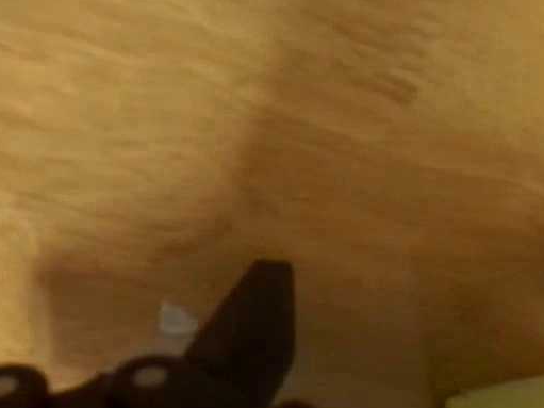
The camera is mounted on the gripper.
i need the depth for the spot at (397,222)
Estimated at 15.1 cm.

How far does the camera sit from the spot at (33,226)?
Estimated at 14.9 cm.

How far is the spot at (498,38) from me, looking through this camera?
The depth is 14.3 cm.

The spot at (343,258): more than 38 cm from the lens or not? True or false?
false

